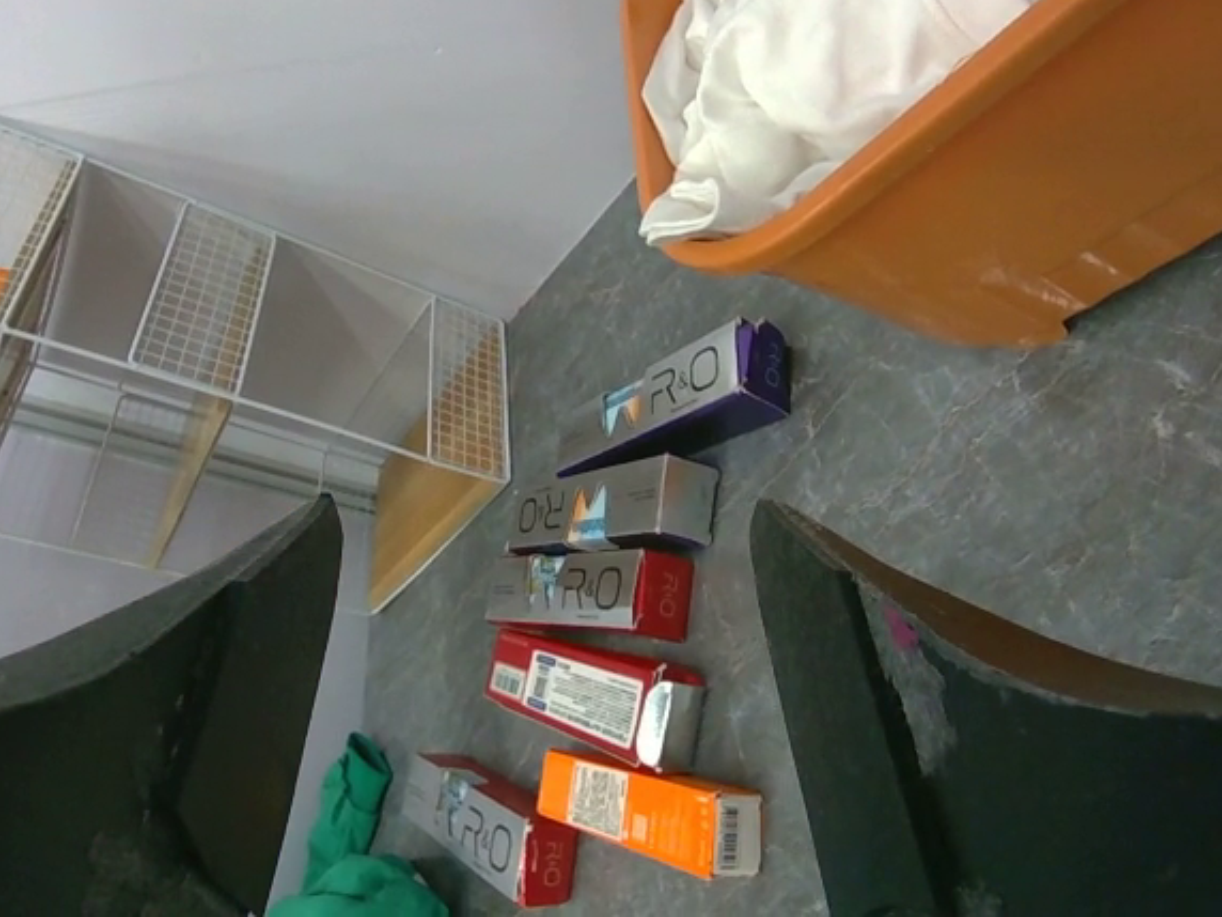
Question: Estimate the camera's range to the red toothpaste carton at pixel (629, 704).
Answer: 46.1 cm.

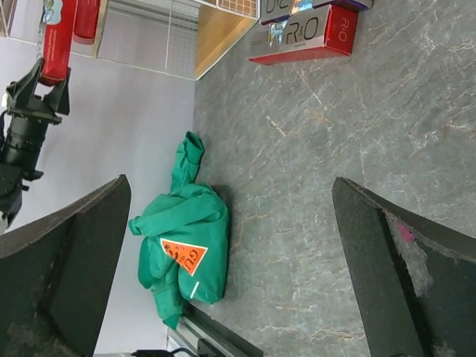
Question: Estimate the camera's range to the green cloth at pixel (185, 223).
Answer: 61.1 cm.

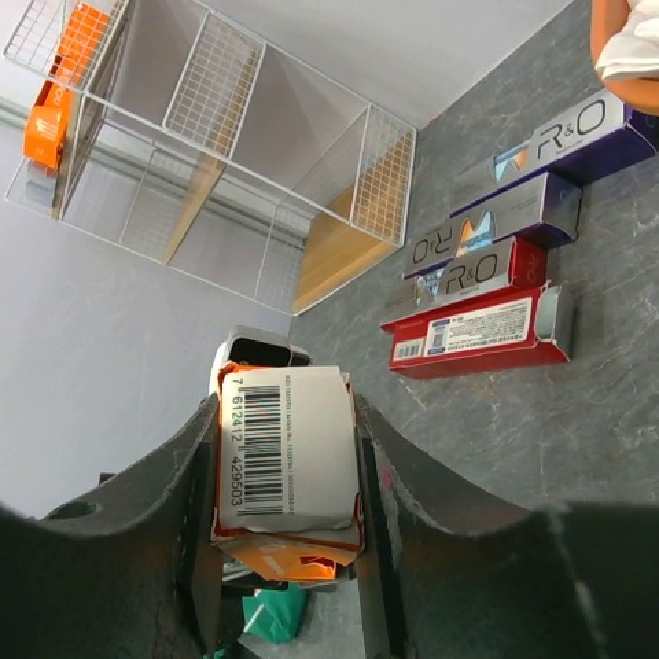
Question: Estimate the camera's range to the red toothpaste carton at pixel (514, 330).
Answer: 41.5 cm.

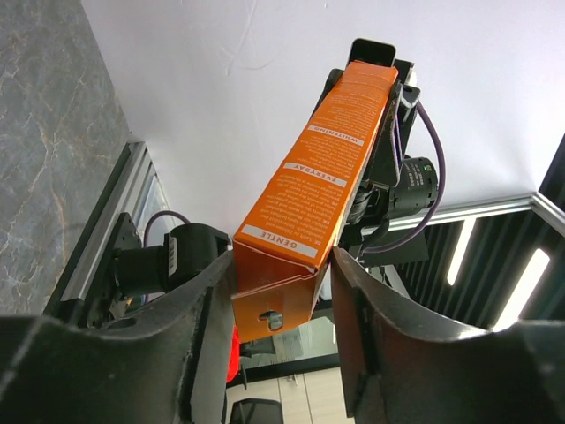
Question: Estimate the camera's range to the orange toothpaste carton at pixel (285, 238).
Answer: 12.0 cm.

